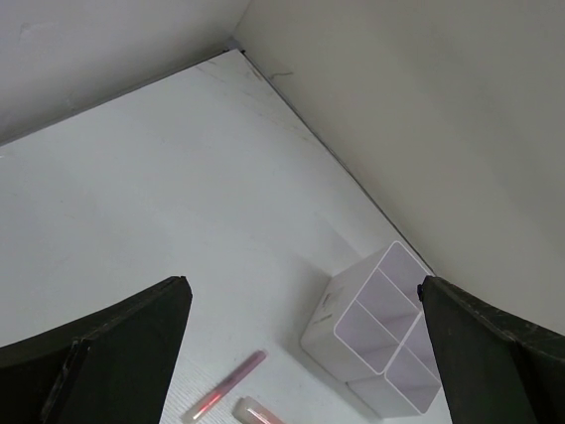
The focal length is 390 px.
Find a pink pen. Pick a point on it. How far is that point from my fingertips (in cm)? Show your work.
Where the fingertips would meet: pixel (305, 284), depth ≈ 14.9 cm
Pink pen: pixel (195, 414), depth ≈ 39.4 cm
Ahead = object depth - fingertip depth = 39.4 - 14.9 = 24.5 cm
Right of the fingertips ≈ -12.2 cm
Down from the fingertips ≈ 16.0 cm
Straight-line distance = √(ahead² + right² + down²) = √(24.5² + (-12.2)² + 16.0²) = 31.7 cm
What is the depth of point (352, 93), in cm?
70.9
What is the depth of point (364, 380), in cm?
52.0
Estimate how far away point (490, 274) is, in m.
0.819
